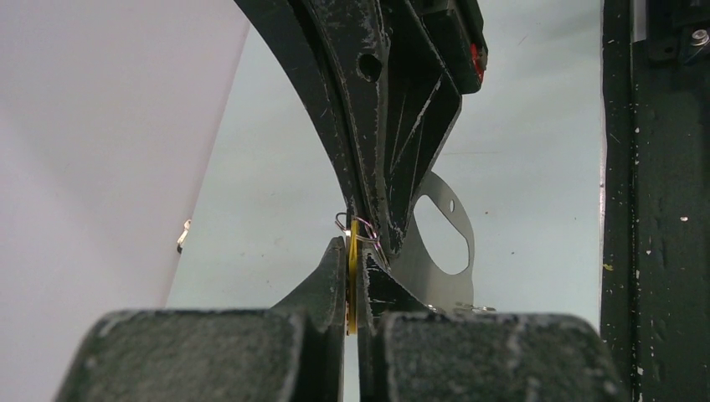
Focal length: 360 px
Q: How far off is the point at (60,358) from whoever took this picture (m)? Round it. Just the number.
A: 0.57
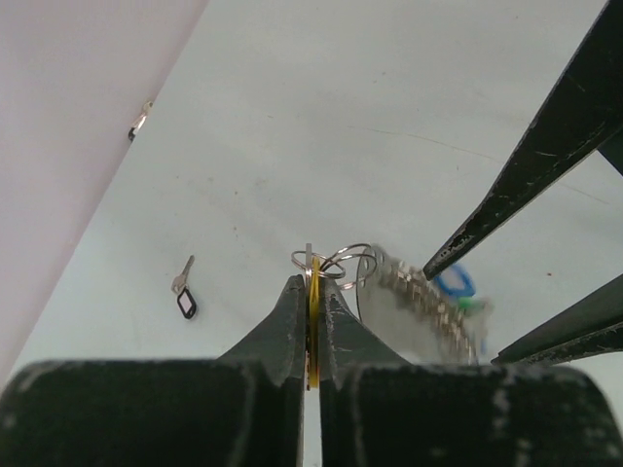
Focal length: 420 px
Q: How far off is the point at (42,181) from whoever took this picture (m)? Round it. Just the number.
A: 0.60
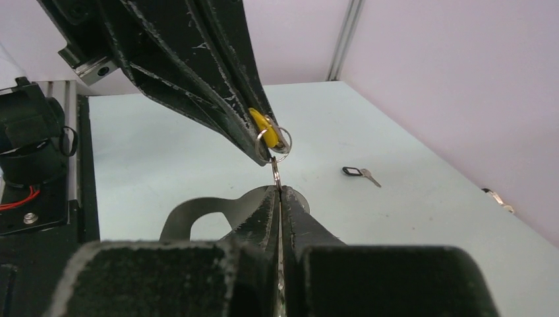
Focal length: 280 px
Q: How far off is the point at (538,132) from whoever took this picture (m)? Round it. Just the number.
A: 0.52
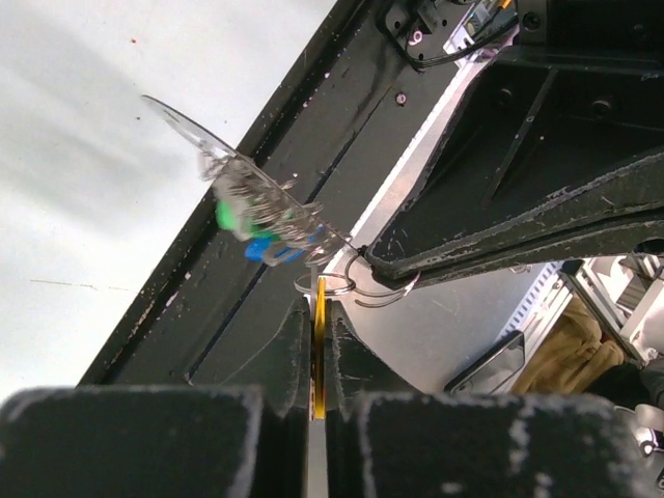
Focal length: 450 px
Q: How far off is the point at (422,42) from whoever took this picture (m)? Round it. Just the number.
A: 0.42
